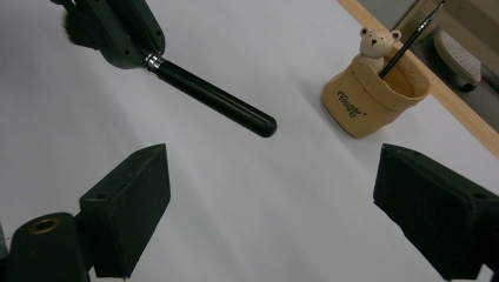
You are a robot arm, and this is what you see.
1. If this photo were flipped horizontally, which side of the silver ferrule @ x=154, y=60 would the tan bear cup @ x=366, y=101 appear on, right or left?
left
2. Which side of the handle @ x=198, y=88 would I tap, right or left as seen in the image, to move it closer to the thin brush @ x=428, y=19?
left
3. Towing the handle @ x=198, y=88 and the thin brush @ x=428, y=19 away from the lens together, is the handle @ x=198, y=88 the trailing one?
yes
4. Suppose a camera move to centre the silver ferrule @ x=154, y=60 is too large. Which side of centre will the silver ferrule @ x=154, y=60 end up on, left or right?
right
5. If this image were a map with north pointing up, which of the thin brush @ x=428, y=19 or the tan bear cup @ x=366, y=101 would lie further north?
the thin brush
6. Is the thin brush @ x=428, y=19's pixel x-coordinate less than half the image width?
no
